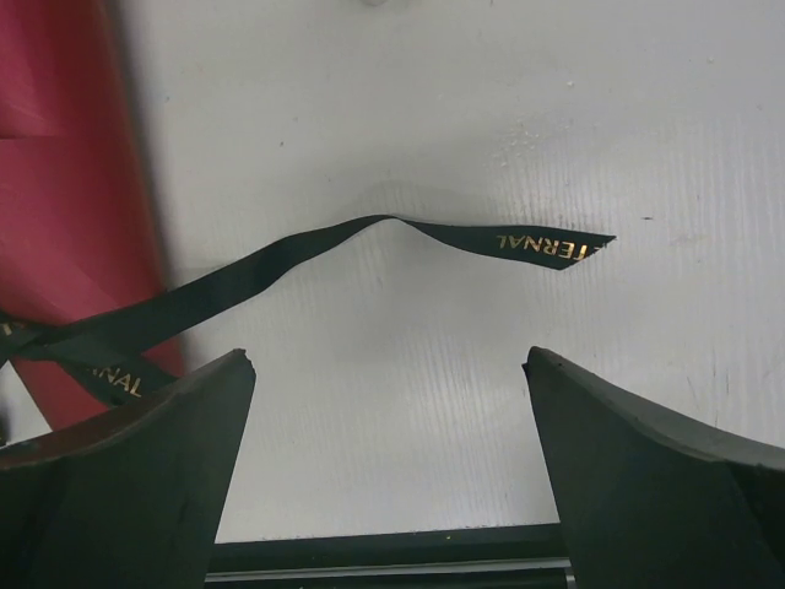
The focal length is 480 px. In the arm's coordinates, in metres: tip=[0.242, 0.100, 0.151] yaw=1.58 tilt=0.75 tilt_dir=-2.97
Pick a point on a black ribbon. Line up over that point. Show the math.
Black ribbon: pixel (99, 349)
Where the gripper would land: (426, 296)
Offset right in the image ≈ -0.174 m
Offset up in the image ≈ -0.024 m
Image right, in the arm's axes = (cos(yaw), sin(yaw)) = (cos(1.58), sin(1.58)) = (-0.009, 1.000)
Image up, in the arm's axes = (-sin(yaw), cos(yaw)) = (-1.000, -0.009)
Move = offset right × image right + offset up × image up = -0.174 × (-0.009, 1.000) + (-0.024) × (-1.000, -0.009) = (0.026, -0.174) m
Goal = tip + move = (0.242, 0.100) + (0.026, -0.174) = (0.268, -0.074) m
Distance to move = √(0.026² + (-0.174)²) = 0.176 m
Lined up to begin with (within 0.02 m)? 0.176 ≥ 0.02, so no
